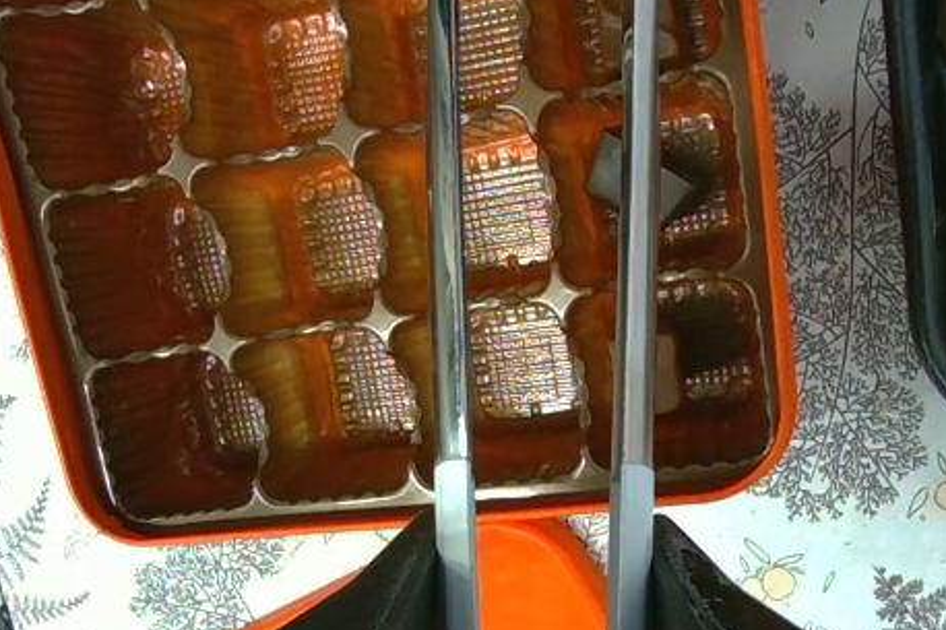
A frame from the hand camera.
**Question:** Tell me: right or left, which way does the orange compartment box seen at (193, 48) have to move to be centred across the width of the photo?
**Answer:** right

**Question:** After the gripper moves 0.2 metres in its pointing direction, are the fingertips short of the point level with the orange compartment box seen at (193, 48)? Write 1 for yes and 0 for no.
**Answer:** 0

